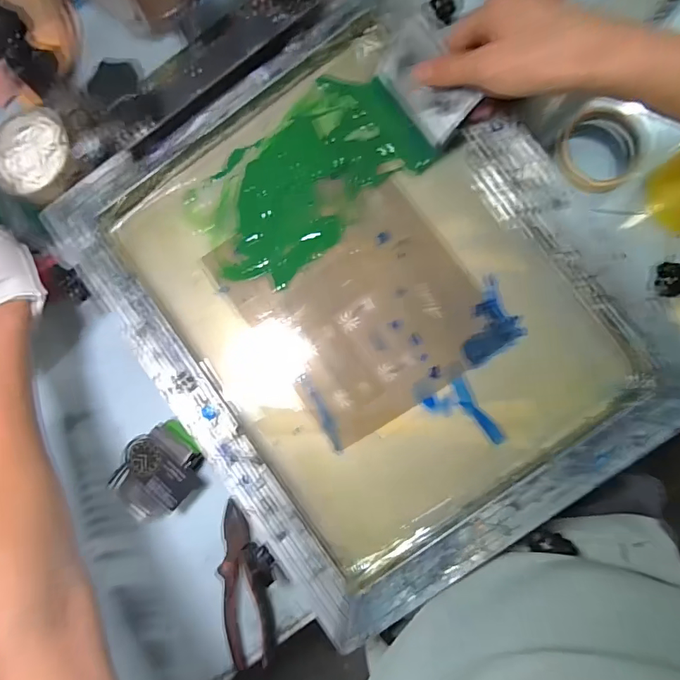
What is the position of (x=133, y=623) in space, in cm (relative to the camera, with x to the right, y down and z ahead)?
(-24.8, 34.0, 49.1)

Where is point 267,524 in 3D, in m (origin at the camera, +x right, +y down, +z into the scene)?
(-0.068, 0.168, 0.391)

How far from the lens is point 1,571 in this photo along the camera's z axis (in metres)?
0.26

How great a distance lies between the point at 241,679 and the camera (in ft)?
3.38

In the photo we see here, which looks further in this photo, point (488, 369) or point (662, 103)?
point (488, 369)

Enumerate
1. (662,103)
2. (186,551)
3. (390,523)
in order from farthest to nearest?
(186,551) → (390,523) → (662,103)

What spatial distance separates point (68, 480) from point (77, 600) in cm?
30.4

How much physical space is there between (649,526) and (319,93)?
0.56m

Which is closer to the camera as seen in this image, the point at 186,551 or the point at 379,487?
the point at 379,487

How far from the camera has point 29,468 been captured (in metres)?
0.31

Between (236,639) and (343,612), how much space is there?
18.0cm

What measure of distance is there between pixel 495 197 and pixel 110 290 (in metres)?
0.37

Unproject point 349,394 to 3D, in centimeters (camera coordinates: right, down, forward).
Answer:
(0.6, 5.5, 43.2)

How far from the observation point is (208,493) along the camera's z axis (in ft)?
1.69

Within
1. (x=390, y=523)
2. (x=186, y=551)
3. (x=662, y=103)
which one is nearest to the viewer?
(x=662, y=103)

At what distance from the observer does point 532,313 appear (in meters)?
0.44

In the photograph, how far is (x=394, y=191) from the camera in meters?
0.46

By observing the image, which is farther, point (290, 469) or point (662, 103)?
point (290, 469)

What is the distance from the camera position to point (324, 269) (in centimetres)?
44.8

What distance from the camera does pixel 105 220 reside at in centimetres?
43.6

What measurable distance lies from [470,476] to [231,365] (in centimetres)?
24.6

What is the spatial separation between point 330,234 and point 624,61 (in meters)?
0.24

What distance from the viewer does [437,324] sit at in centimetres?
43.9
